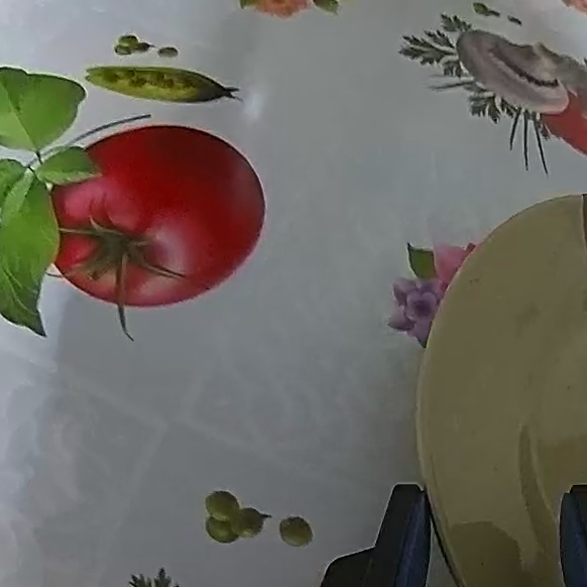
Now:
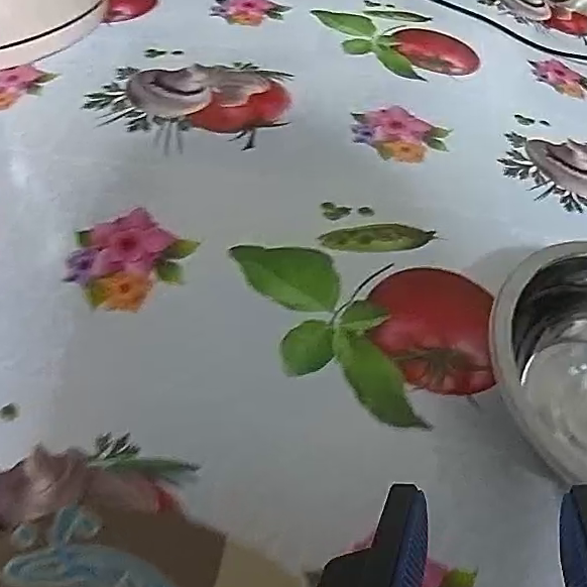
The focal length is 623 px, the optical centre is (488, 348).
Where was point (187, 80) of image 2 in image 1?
[535, 63]
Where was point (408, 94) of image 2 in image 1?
out of view
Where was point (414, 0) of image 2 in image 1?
out of view
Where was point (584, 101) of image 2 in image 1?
out of view
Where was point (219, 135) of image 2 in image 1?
out of view
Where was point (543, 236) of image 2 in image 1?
out of view
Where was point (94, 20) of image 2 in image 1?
out of view
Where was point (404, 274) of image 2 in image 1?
out of view
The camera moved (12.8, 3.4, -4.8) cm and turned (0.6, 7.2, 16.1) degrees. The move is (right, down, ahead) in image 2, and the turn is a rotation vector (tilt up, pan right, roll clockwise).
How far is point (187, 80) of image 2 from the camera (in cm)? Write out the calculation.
Same point in image 1: (535, 63)
Lens distortion: too large to triangulate
Estimated depth ≈ 31.0 cm
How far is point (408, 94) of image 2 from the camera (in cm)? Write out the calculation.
Same point in image 1: out of view, so can't triangulate
Estimated depth ≈ 36.8 cm
